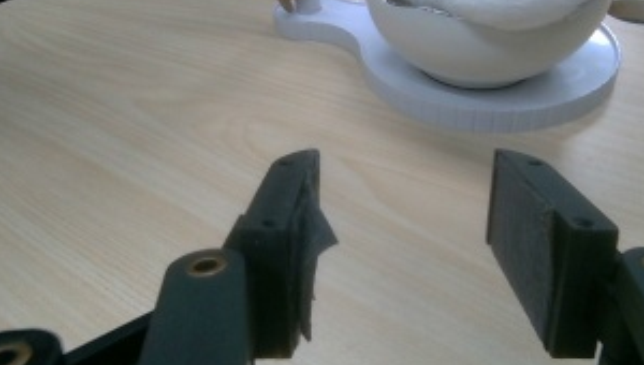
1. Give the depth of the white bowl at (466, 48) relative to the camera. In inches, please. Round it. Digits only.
9
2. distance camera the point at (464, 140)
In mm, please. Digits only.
251
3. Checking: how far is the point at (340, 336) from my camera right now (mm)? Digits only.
181
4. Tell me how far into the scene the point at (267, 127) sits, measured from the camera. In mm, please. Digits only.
284
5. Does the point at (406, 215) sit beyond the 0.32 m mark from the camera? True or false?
false
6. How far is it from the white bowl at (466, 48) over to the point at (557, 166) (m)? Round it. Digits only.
0.08
